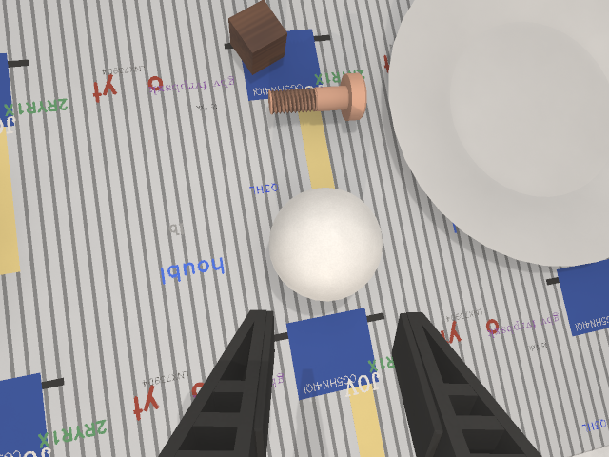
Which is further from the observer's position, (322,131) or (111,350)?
(322,131)

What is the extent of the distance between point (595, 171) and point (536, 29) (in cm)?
12.1

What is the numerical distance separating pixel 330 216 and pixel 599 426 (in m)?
0.257

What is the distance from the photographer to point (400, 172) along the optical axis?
27.4 cm

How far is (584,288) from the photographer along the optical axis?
0.283m

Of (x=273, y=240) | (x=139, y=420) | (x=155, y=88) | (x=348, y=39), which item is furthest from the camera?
(x=348, y=39)

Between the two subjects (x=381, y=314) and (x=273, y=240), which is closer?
(x=273, y=240)

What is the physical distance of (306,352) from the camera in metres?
0.250

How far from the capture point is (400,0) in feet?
0.956

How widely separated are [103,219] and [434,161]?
8.80 inches

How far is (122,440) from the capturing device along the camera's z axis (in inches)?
9.01

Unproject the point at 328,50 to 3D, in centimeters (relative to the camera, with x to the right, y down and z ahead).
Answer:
(1.8, -13.0, 27.8)

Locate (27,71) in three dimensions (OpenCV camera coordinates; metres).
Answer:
(-0.180, -0.101, 0.247)

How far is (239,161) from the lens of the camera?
0.259 meters

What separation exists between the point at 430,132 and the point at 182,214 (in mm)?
180

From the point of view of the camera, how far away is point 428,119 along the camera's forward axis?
27.0cm

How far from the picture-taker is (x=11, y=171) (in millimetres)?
239
